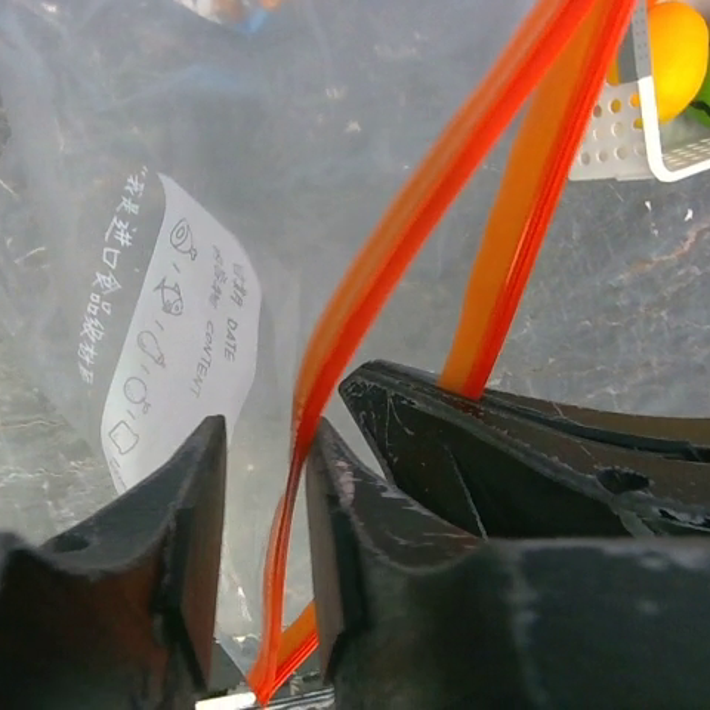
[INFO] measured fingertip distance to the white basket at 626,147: 0.35 m
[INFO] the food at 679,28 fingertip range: 0.41 m
